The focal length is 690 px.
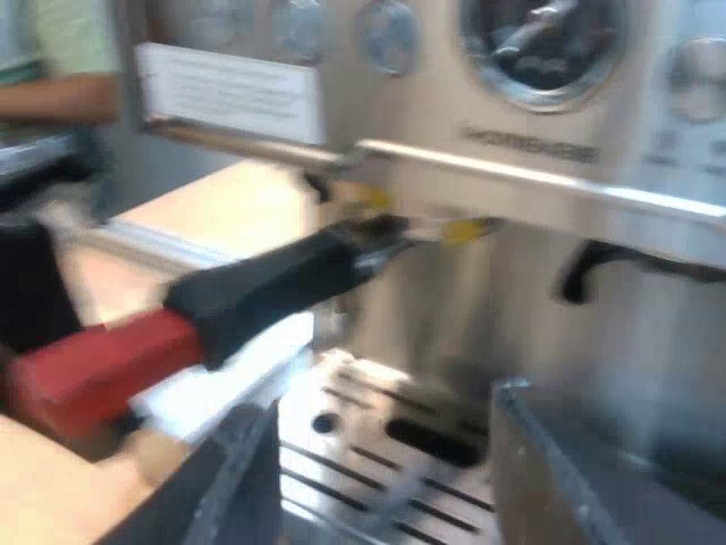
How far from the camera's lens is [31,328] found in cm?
20.8

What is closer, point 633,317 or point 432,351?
point 633,317

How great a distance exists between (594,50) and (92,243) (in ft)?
1.897

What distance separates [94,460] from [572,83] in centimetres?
18.2

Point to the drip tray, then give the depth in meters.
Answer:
(374, 437), 0.373 meters

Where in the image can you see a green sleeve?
(57,69)

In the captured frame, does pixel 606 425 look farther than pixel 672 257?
Yes

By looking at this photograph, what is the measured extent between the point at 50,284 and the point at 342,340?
0.746 feet

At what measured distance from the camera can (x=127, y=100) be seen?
0.866 feet

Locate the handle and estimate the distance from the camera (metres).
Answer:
(272,284), 0.233 metres

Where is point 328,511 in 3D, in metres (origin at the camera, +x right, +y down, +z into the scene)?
(-0.021, 0.107, 0.330)

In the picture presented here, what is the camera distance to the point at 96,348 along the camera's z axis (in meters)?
0.206

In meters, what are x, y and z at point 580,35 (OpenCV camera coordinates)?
(0.053, -0.064, 0.179)

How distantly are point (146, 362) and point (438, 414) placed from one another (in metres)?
0.218

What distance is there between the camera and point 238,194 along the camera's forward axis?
80.3cm

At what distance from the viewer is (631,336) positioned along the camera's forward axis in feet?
1.096

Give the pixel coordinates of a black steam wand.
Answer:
(593,254)

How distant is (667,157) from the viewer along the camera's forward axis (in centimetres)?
18.1

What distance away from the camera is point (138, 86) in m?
0.257

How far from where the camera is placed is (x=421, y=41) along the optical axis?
7.85 inches
